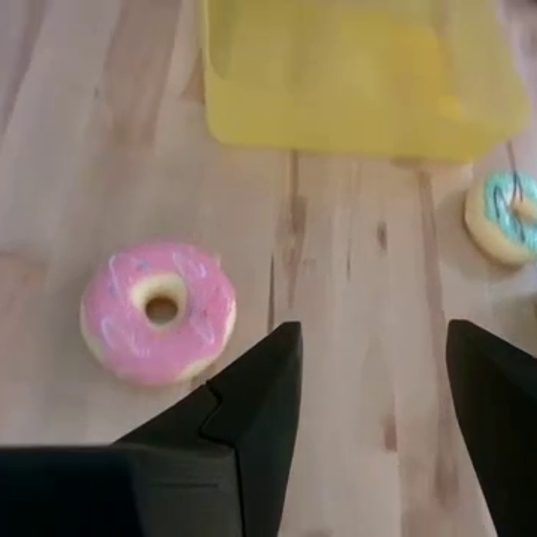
the pink-iced donut located at [157, 308] distance from lens (meters):
0.278
the green-iced donut located at [509, 208] camera range (meters):
0.392
gripper opening for the pink-iced donut located at [157, 308] (meters):
0.080
the green-iced donut located at [509, 208] / the pink-iced donut located at [157, 308] distance (meters):
0.277
